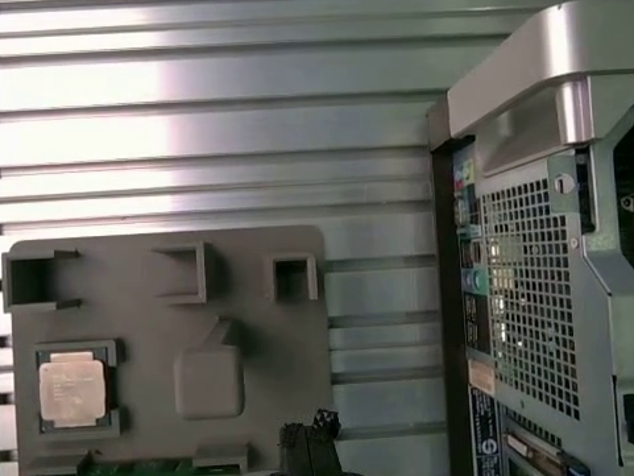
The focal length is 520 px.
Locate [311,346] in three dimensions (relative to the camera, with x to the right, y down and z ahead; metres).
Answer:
(-0.004, 0.075, 0.366)

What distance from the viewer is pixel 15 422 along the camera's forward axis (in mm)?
346

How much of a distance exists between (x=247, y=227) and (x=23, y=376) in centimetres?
18.7

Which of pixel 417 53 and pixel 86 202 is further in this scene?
pixel 417 53

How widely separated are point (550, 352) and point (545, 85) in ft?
0.412

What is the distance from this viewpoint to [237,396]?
0.222 m

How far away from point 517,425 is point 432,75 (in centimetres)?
24.3

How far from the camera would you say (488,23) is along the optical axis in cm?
39.2

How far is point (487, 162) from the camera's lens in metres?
0.319

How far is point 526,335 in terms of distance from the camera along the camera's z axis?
28.2 centimetres

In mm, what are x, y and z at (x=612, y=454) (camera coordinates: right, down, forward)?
(118, 87, 217)

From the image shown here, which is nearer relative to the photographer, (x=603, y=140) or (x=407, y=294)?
(x=603, y=140)

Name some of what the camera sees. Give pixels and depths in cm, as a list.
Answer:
- green memory stick [137, 470]: 33.5 cm
- cpu [71, 390]: 33.2 cm

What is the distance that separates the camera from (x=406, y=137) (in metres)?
0.384

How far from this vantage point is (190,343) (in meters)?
0.356

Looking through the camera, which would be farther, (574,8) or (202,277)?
(202,277)

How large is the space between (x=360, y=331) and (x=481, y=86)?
0.598 ft

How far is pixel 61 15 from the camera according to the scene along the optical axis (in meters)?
0.362
